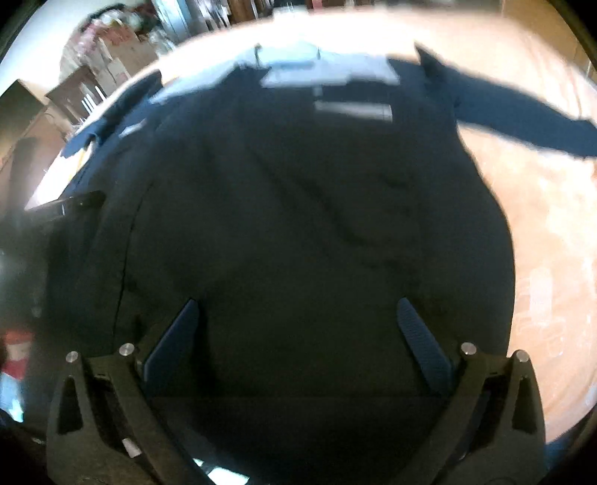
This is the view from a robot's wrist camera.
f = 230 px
Need depth of the surface at 361,166 from the camera. Round it. Answer: 15 cm
I wonder if the surface at 249,372 is further away from the camera than the surface at 412,251. Answer: No
Estimate how far from the lens the surface at 351,356 is. Round it. Answer: 10 cm
Between the surface at 222,167 and the surface at 412,251, how far is it? Round it. Answer: 15 cm
